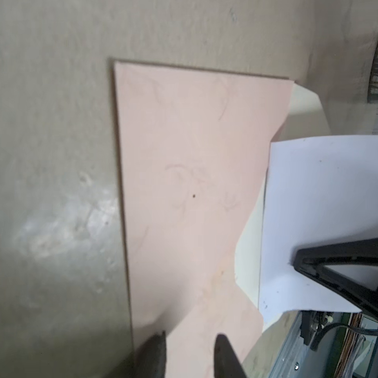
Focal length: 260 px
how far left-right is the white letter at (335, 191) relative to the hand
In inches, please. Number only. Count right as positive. 3.3
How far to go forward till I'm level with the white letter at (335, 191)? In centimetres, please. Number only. 7.0
